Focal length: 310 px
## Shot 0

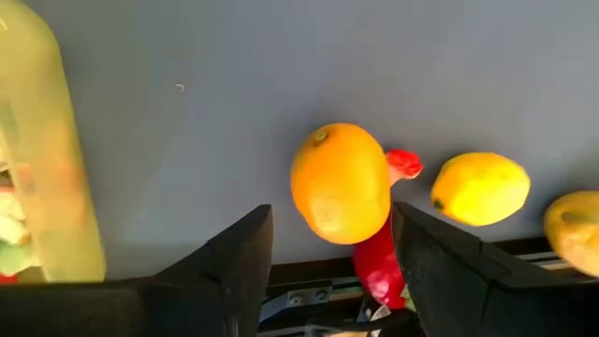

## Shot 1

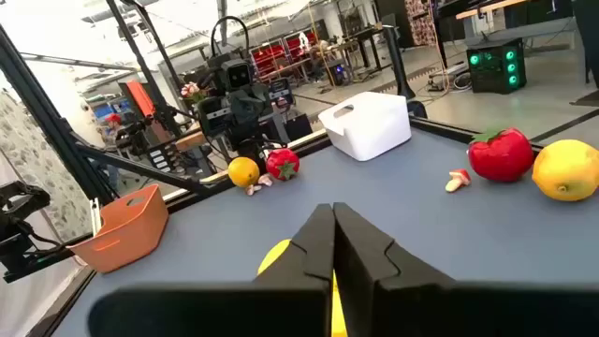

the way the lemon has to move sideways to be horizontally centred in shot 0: left.
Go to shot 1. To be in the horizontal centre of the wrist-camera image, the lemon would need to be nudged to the left.
